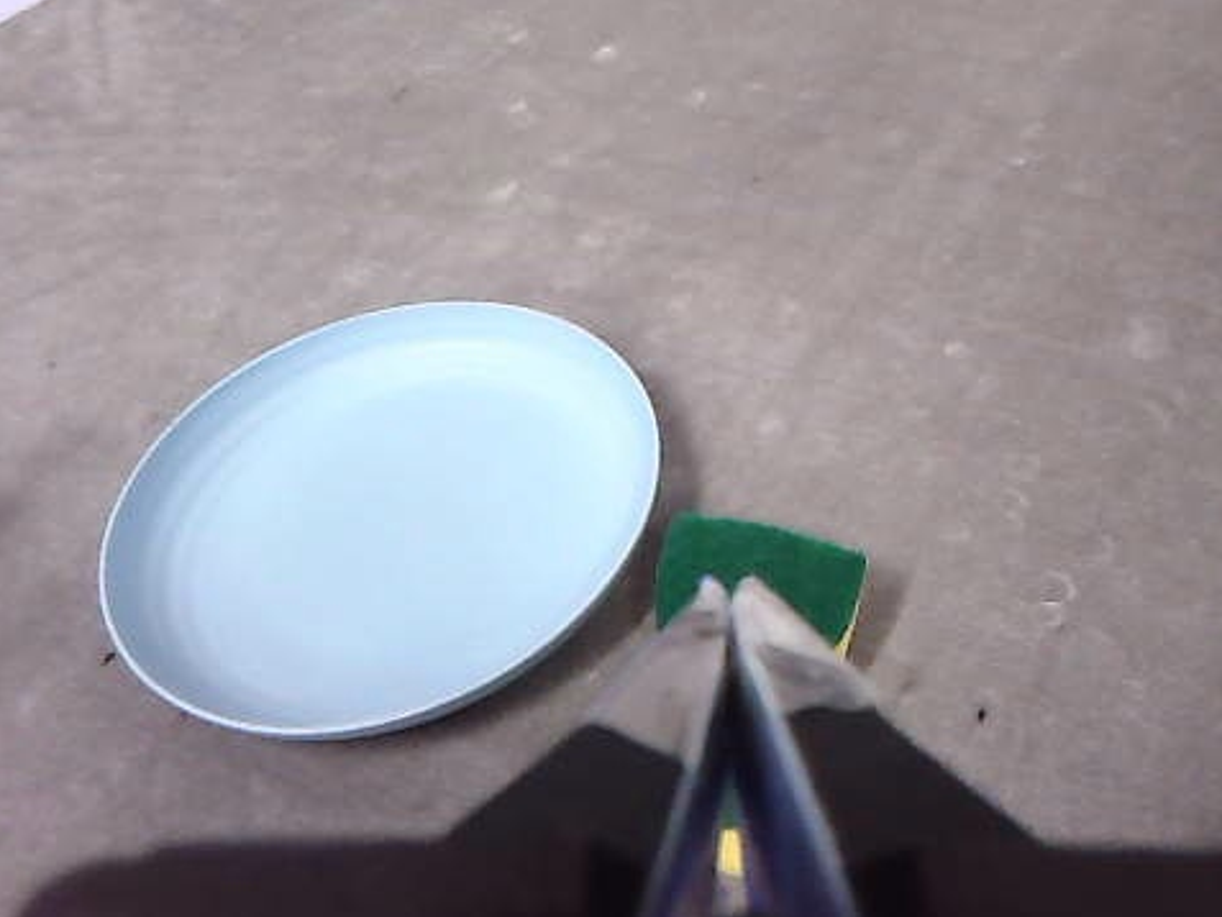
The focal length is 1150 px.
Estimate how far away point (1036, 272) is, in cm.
50.2
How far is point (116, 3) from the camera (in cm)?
78.9
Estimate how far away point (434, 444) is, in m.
0.455
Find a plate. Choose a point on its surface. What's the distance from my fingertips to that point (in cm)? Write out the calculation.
Where the fingertips would meet: pixel (731, 619), depth ~ 13.4 cm
Plate: pixel (382, 516), depth ~ 43.1 cm
Ahead = object depth - fingertip depth = 43.1 - 13.4 = 29.7 cm
Right of the fingertips ~ -13.0 cm
Down from the fingertips ~ 1.9 cm
Distance = sqrt(ahead**2 + right**2 + down**2) = sqrt(29.7**2 + (-13.0)**2 + 1.9**2) = 32.5 cm
